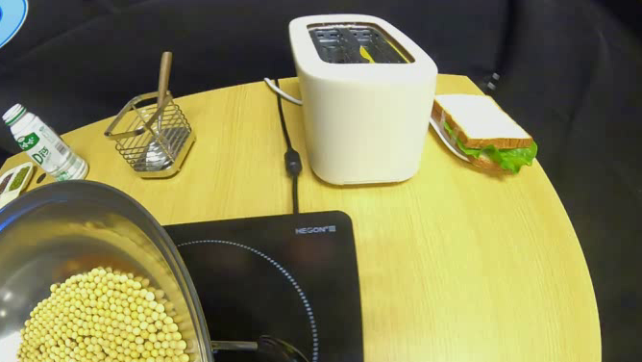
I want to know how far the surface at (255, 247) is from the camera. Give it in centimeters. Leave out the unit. 25.4
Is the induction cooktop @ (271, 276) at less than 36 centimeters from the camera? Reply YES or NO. YES
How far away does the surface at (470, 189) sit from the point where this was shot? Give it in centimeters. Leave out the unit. 34.2
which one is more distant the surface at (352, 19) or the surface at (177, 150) surface at (177, 150)
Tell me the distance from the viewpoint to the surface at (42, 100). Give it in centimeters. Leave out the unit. 50.6
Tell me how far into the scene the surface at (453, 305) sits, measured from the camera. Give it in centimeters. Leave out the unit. 24.7
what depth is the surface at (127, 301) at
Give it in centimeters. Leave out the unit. 17.3
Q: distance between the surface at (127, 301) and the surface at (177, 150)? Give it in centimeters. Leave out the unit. 28.4
